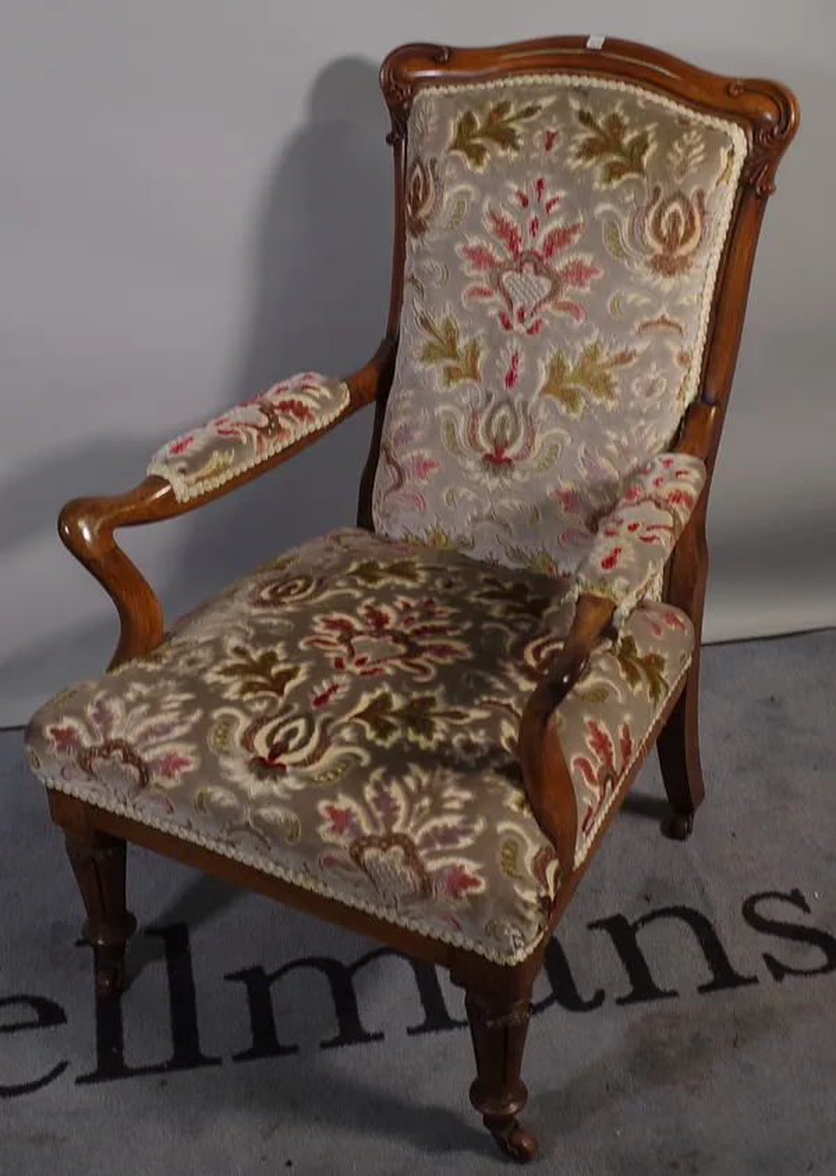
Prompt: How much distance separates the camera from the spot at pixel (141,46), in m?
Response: 2.08 m.

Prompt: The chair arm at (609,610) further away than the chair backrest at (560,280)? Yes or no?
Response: No.

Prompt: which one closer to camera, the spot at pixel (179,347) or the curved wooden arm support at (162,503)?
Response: The curved wooden arm support at (162,503).

